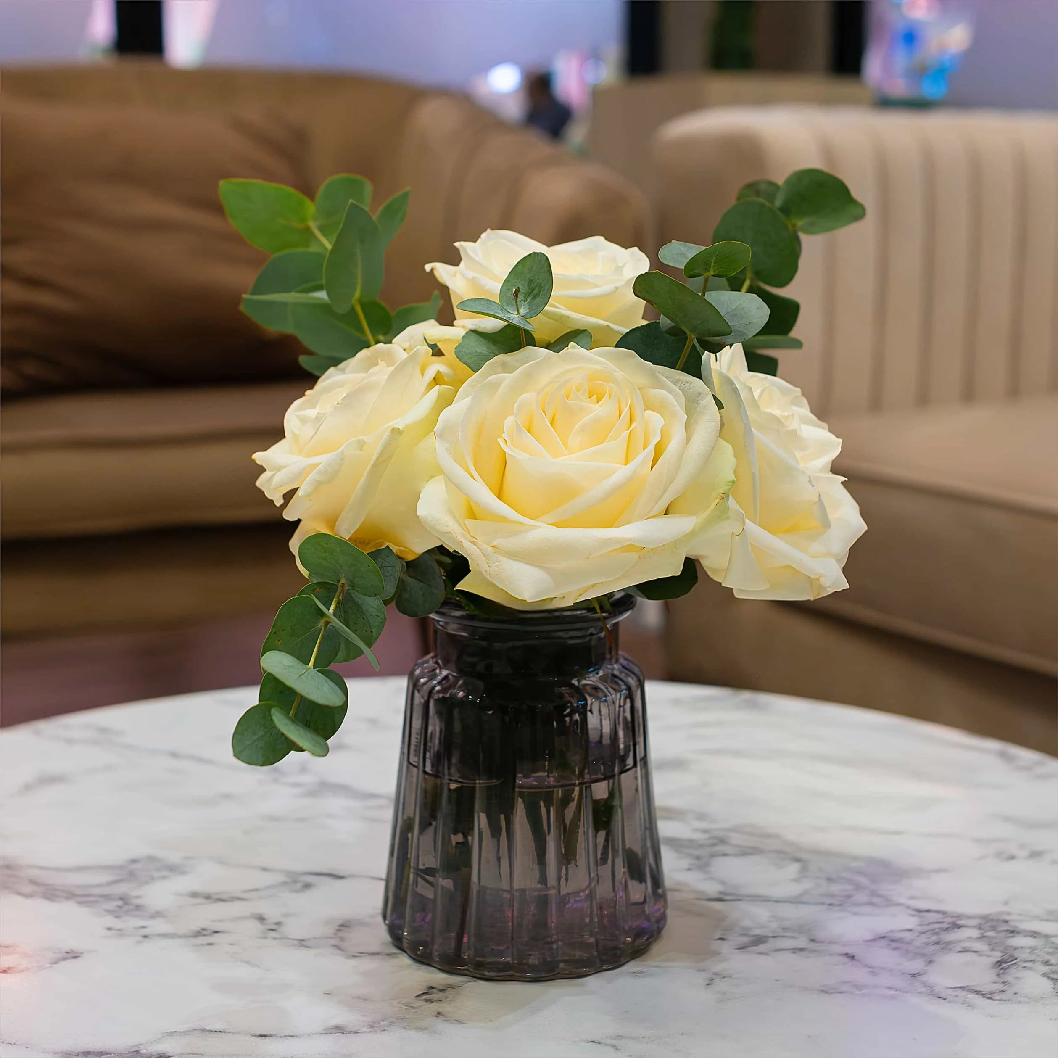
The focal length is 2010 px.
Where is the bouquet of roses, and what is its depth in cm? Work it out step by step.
Pixel: (532, 428)
Edges: (262, 487), (797, 344)
Size in pixels = sqrt((797 - 262)^2 + (487 - 344)^2) = 554 px
Real size: about 18.6 cm
Depth = focal length * real size / size in pixels = 2010 * 18.6 / 554 = 67.5 cm
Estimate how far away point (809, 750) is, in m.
0.95
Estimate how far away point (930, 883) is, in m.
0.81
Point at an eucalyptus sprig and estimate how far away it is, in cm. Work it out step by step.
Pixel: (740, 275)
Edges: (653, 362), (837, 178)
Size in pixels = sqrt((837 - 653)^2 + (362 - 178)^2) = 260 px
Real size: about 9.9 cm
Depth = focal length * real size / size in pixels = 2010 * 9.9 / 260 = 76.5 cm
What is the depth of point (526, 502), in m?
0.65
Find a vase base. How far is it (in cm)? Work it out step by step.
Pixel: (535, 962)
Edges: (398, 949), (650, 947)
Size in pixels = sqrt((650 - 398)^2 + (949 - 947)^2) = 252 px
Real size: about 9.1 cm
Depth = focal length * real size / size in pixels = 2010 * 9.1 / 252 = 72.6 cm
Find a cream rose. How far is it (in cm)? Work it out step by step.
Pixel: (576, 475)
Edges: (419, 511), (721, 441)
Size in pixels = sqrt((721 - 419)^2 + (511 - 441)^2) = 310 px
Real size: about 10.1 cm
Depth = focal length * real size / size in pixels = 2010 * 10.1 / 310 = 65.5 cm
